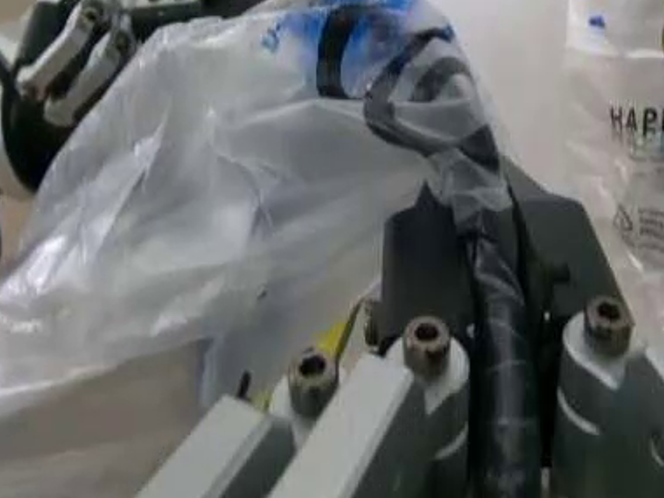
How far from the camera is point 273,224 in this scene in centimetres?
14.9

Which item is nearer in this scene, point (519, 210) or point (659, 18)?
point (519, 210)

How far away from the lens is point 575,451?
0.091 meters

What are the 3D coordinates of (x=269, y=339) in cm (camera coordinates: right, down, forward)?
(-1.6, 1.8, 15.6)

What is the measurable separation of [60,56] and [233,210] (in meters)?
0.132

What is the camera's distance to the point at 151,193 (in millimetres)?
167

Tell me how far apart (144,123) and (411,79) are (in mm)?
84

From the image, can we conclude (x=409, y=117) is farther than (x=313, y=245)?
No

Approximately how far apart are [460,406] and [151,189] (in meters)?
0.110

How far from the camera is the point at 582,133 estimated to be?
44.7 centimetres

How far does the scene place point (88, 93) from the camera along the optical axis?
0.247 metres

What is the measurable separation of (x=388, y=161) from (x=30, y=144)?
0.210 meters

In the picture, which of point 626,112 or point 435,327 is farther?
point 626,112

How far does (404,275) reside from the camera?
0.106 meters

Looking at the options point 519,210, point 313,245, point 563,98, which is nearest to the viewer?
point 519,210

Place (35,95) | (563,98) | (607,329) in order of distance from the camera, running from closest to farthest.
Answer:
(607,329), (35,95), (563,98)

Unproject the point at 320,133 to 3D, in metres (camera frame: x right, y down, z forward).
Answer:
(-0.002, -0.021, 0.138)

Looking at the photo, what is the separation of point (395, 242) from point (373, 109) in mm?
27

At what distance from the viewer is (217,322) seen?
158 mm

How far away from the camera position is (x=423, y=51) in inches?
4.91

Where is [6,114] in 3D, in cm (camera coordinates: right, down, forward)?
(-14.4, -4.6, 27.1)

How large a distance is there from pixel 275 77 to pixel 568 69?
0.378 meters

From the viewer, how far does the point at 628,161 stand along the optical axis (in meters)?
0.409
